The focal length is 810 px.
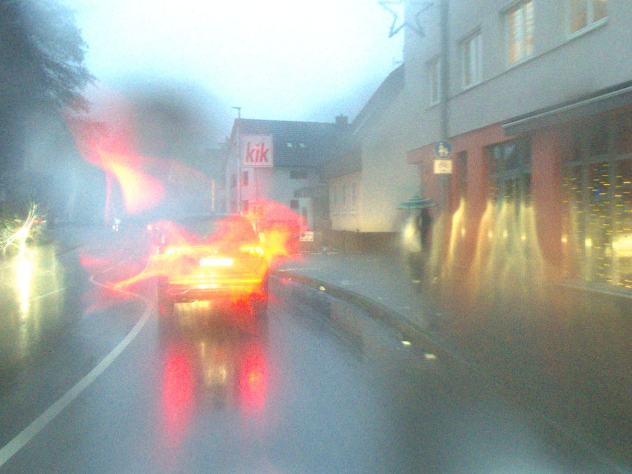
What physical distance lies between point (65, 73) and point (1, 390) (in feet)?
116

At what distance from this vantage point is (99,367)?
8.31 metres

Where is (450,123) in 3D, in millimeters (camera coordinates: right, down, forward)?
(3589, -2892, 21367)

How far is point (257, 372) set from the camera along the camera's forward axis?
12.6 metres

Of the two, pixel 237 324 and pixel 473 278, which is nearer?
pixel 237 324

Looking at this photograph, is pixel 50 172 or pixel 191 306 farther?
pixel 50 172

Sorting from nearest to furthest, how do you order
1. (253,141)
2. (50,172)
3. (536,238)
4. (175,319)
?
1. (175,319)
2. (536,238)
3. (50,172)
4. (253,141)

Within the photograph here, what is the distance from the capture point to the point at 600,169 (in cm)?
1391

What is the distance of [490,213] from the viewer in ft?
63.4

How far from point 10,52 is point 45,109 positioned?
3.55 m

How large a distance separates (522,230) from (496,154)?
2654 mm

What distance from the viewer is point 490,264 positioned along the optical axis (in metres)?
19.3

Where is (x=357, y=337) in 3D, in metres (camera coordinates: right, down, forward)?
(1.82, 4.14, 34.90)

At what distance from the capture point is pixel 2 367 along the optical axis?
26.8ft

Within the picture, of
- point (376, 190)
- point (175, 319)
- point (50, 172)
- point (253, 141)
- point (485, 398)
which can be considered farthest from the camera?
point (253, 141)

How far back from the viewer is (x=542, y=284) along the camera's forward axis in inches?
628

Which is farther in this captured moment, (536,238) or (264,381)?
(536,238)

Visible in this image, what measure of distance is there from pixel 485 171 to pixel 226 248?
8806 mm

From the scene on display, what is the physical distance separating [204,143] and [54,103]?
96.1 ft

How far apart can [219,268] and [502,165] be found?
27.5ft

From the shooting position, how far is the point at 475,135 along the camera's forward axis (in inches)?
779

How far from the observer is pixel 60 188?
48.5 meters

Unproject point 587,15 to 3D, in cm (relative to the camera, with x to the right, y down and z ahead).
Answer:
(485, -375, 1414)
